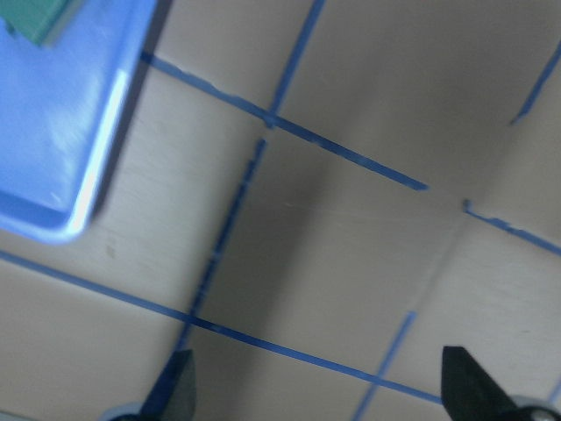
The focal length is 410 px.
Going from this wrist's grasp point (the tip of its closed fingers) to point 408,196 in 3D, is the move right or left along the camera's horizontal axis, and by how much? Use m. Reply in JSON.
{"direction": "right", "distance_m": 0.125}

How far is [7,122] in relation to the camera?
1.252ft

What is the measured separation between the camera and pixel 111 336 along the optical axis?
0.455m

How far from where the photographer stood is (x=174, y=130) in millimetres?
400

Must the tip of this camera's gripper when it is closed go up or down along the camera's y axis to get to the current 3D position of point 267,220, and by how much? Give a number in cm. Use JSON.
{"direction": "up", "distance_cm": 4.8}

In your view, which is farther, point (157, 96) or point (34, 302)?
point (34, 302)

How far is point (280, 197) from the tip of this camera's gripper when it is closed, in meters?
0.280

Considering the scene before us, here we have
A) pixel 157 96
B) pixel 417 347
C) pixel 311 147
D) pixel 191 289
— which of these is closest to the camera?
pixel 157 96

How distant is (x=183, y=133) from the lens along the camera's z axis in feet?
1.319

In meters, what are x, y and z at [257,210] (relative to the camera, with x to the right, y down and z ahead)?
(-0.027, -0.002, 0.432)

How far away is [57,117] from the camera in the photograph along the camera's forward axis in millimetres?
384

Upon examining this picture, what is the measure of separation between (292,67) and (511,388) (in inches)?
19.40

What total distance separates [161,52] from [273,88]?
109 millimetres

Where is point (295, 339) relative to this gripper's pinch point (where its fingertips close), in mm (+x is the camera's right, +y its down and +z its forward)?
(3, 94, 320)

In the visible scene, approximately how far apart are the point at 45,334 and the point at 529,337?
22.79 inches

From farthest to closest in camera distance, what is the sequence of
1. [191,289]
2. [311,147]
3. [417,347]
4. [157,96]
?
[417,347]
[191,289]
[311,147]
[157,96]

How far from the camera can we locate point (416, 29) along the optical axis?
398mm

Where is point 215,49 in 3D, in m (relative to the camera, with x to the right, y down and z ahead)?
(-0.064, -0.153, 0.384)

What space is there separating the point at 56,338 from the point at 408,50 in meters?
0.483

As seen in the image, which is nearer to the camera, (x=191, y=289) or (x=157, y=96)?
(x=157, y=96)

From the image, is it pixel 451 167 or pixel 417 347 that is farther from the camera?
pixel 417 347

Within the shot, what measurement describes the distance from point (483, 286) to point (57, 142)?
49.3 centimetres

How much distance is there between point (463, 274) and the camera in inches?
18.88

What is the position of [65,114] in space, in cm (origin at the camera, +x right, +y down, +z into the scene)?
(-20.6, -9.3, 38.5)

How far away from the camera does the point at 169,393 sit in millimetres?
118

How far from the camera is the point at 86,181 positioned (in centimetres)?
37.9

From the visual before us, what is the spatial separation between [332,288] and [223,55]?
0.274m
